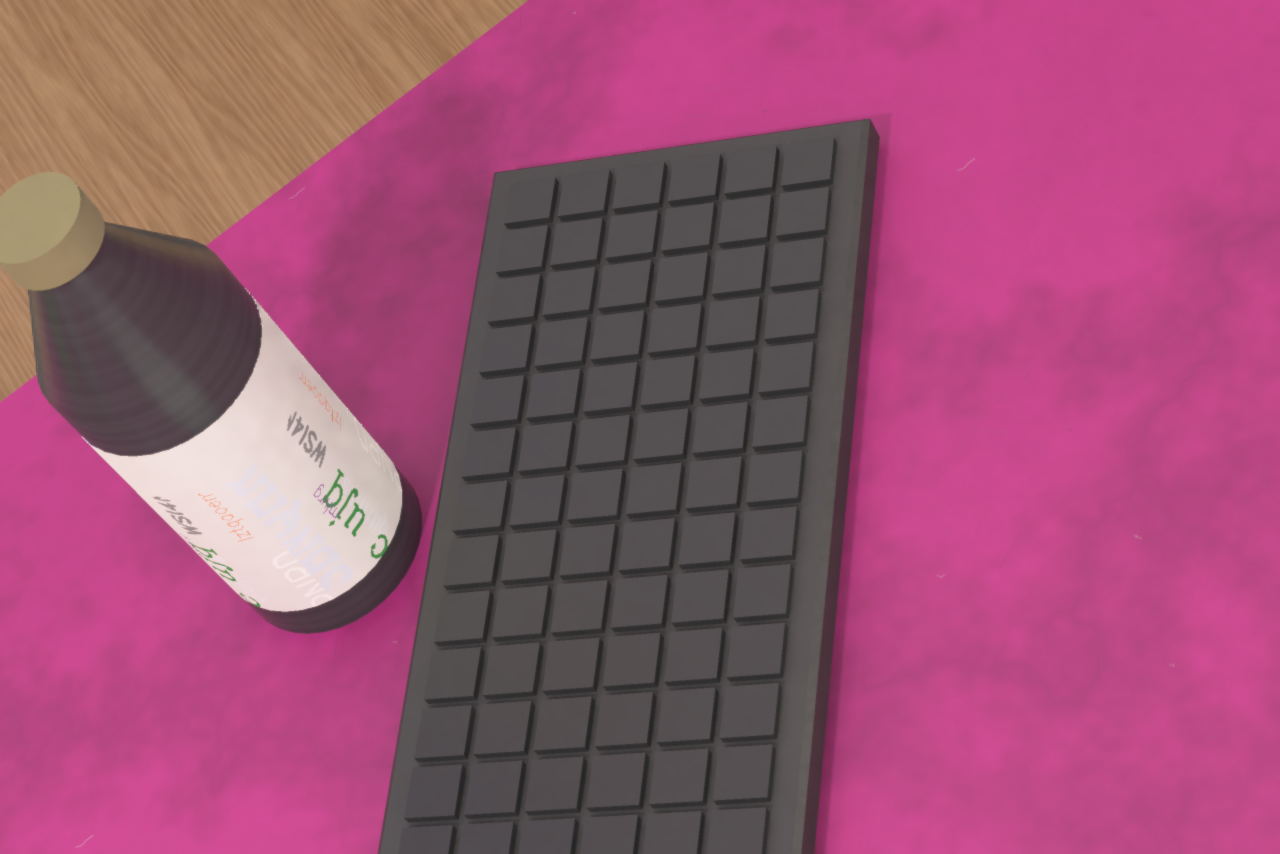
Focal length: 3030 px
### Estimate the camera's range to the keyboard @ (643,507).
896mm

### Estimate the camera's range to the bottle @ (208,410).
848mm

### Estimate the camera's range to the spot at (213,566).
918mm

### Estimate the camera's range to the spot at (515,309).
956mm

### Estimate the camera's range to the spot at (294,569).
909mm

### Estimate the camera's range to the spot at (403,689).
915mm

